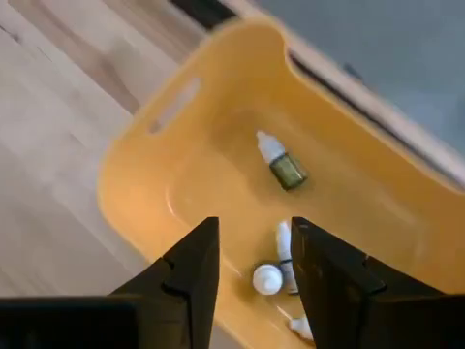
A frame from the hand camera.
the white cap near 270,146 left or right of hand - right
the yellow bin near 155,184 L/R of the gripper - left
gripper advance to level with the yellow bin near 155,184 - 110mm
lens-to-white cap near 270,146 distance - 235mm
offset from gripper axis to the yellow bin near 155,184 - left: 62mm and down: 28mm
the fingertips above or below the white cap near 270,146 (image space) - below
